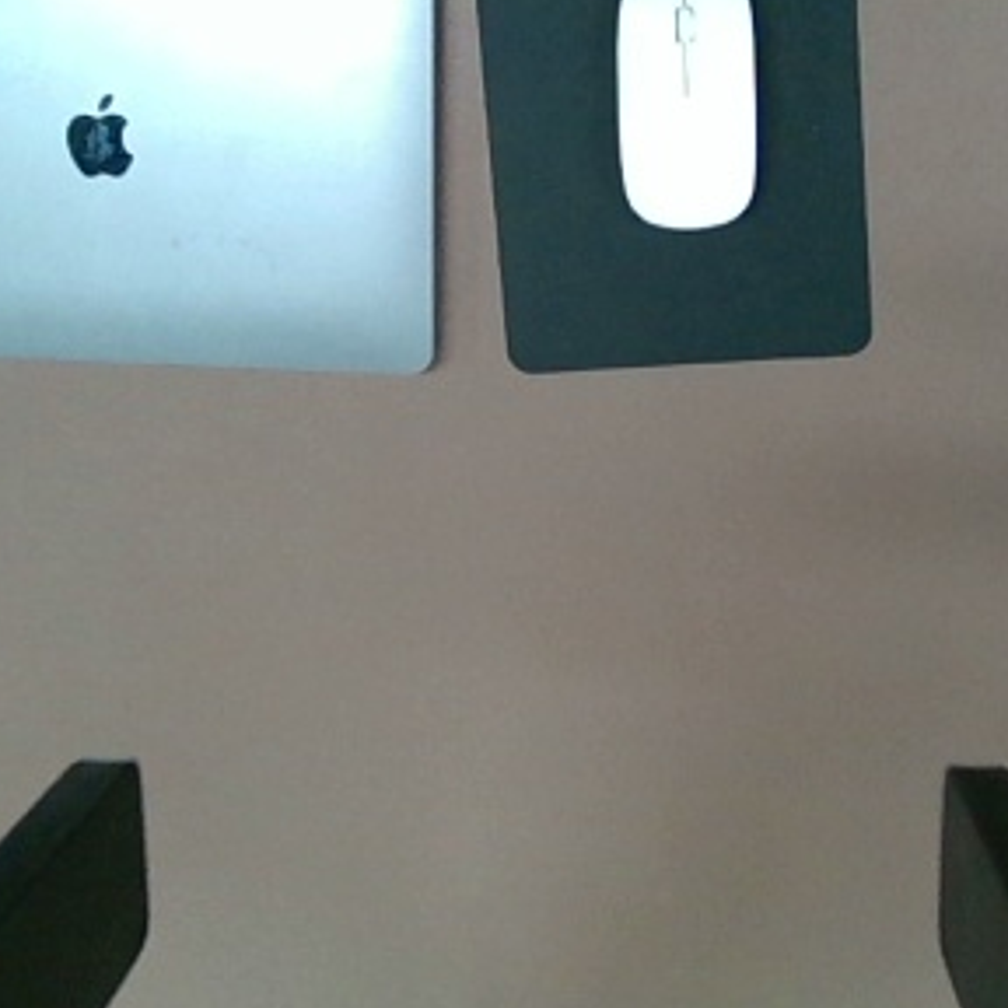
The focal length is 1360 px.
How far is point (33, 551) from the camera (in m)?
0.649
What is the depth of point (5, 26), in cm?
59.8
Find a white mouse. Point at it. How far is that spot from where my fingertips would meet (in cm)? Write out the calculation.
Where the fingertips would meet: at (542, 836), depth ≈ 16.4 cm
White mouse: at (680, 19), depth ≈ 57.7 cm
Ahead = object depth - fingertip depth = 57.7 - 16.4 = 41.3 cm
Right of the fingertips ≈ 3.3 cm
Down from the fingertips ≈ -19.1 cm
Distance = √(ahead² + right² + down²) = √(41.3² + 3.3² + (-19.1)²) = 45.6 cm
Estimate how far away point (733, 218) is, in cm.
59.9
